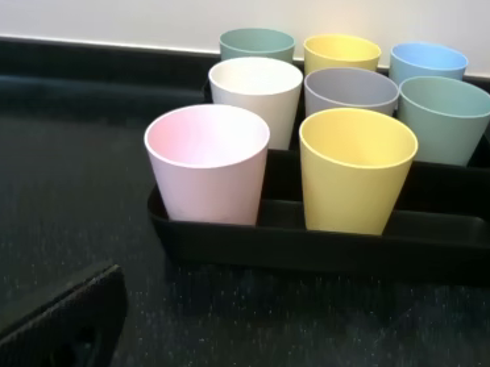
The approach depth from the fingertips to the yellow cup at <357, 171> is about 15.4 centimeters.
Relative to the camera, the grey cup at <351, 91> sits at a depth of 37.9 centimeters.
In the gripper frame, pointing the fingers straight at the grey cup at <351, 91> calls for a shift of 2.1 centimeters to the right and 3.6 centimeters down.
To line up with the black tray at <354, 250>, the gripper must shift right.
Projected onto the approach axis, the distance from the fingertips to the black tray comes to 15.4 centimeters.
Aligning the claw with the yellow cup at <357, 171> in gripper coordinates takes 2.0 centimeters to the right and 4.1 centimeters down.
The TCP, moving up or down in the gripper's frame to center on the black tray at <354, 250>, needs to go 9.8 centimeters down.
